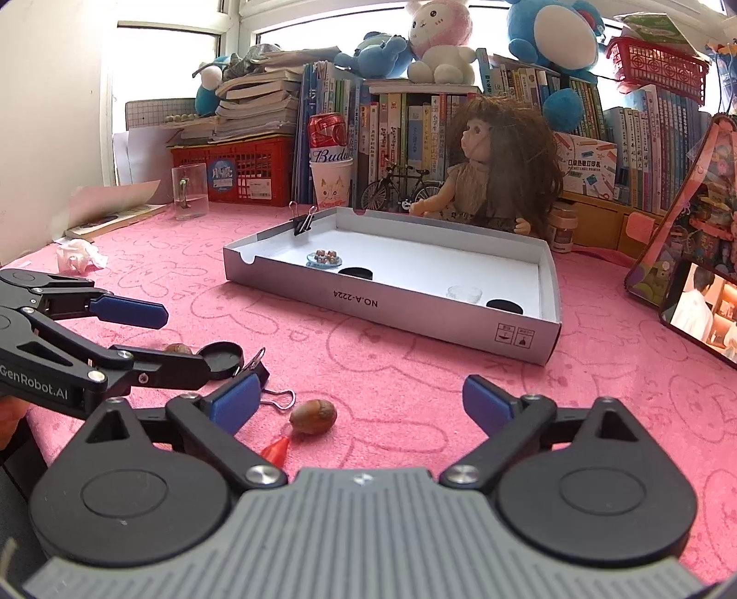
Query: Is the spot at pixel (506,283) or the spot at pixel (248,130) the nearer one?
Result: the spot at pixel (506,283)
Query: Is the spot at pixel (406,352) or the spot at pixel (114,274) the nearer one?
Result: the spot at pixel (406,352)
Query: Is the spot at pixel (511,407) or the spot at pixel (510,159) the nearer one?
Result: the spot at pixel (511,407)
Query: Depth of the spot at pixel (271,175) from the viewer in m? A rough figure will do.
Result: roughly 0.66 metres
